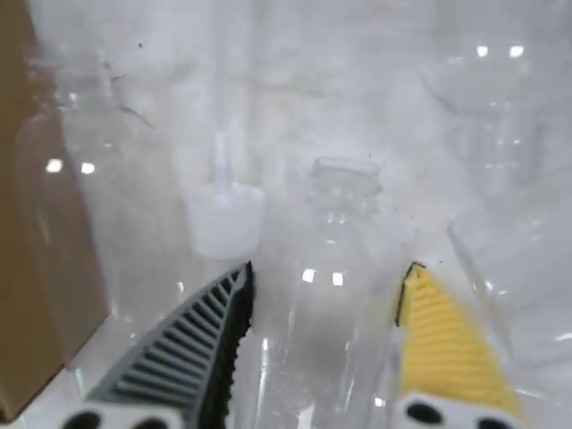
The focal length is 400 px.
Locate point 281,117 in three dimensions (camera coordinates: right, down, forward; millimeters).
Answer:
(-2, -31, 126)

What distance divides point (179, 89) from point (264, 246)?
0.193ft

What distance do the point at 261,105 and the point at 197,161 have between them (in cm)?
2.9

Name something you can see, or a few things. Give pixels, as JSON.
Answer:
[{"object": "clear bottle", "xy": [345, 193]}]

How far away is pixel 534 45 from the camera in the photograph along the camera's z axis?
4.24 inches

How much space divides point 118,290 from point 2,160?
61 millimetres

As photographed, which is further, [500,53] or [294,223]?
[294,223]

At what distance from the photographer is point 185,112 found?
13.1 cm

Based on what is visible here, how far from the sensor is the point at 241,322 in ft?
0.384

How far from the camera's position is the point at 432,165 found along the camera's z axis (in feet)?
0.405

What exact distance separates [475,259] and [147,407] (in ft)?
0.348

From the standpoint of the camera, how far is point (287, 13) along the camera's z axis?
116 mm

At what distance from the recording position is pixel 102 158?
0.463 ft

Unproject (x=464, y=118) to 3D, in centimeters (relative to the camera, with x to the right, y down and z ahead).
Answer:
(5.1, -2.9, 11.7)

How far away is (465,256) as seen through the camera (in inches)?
5.19

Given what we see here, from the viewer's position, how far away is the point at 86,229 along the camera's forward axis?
0.501 ft
